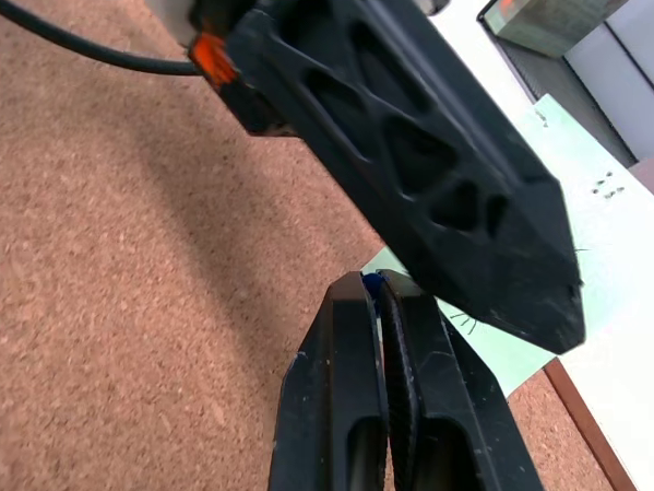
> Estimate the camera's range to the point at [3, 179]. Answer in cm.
14.6 cm
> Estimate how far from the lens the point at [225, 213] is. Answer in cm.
18.7 cm
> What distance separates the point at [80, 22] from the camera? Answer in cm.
19.4 cm
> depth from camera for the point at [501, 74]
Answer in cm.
47.3 cm
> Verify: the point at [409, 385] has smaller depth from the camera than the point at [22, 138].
yes
